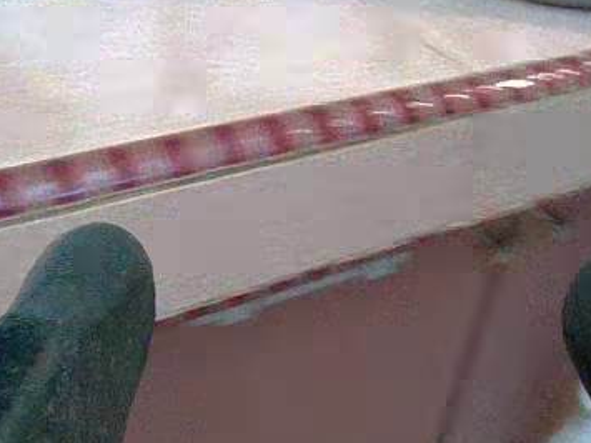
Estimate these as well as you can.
For this image, determine the depth of the surface at 82,54.
Answer: 31.0 centimetres
Depth reading at the surface at 392,9?
Answer: 36.8 centimetres
Which is farther from the spot the photo was taken from, the surface at 383,187 or the surface at 22,405?
Answer: The surface at 383,187
I want to know how far the surface at 392,9 is from the surface at 407,383.
Answer: 31.4 centimetres
